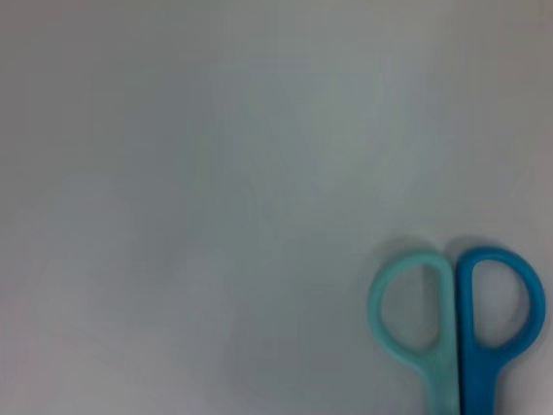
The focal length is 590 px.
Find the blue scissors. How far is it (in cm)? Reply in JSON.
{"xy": [459, 368], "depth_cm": 18.0}
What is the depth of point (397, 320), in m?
0.184
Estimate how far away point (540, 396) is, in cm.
18.2
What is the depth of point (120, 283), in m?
0.188
